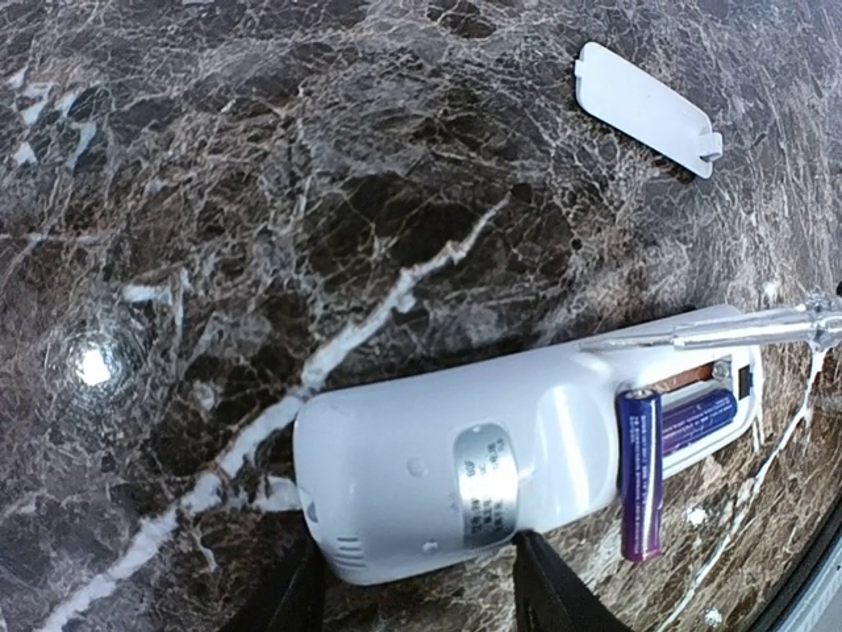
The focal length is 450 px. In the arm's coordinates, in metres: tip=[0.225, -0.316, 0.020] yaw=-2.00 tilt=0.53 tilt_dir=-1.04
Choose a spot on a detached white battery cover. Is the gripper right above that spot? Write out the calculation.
Detached white battery cover: at (615, 91)
Spot straight below the gripper: (420, 557)
Error right in the picture ≈ 0.067 m
Error up in the picture ≈ 0.123 m
Picture right, in the arm's axes = (cos(yaw), sin(yaw)) = (cos(-2.00), sin(-2.00)) = (-0.416, -0.909)
Picture up, in the arm's axes = (-sin(yaw), cos(yaw)) = (0.909, -0.416)
Move = error right × picture right + error up × picture up = 0.067 × (-0.416, -0.909) + 0.123 × (0.909, -0.416) = (0.084, -0.112) m
Target = tip + move = (0.225, -0.316) + (0.084, -0.112) = (0.309, -0.428) m
Distance to move = √(0.084² + (-0.112)²) = 0.140 m
Lined up (within 0.02 m)? 0.140 ≥ 0.02, so no
